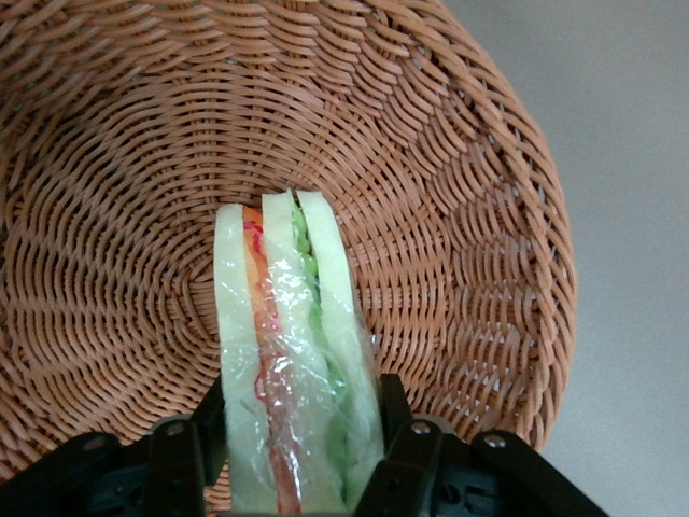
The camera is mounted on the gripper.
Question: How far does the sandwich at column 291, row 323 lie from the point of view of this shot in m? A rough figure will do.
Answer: 0.14 m

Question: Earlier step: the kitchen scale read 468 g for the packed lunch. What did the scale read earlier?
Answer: 468 g

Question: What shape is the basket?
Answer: Round

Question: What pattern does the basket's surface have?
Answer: It has a woven pattern of strands running in rings around the center.

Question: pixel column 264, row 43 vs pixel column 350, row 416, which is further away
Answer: pixel column 264, row 43

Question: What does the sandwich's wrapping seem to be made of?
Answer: It seems to be made of clear plastic film.

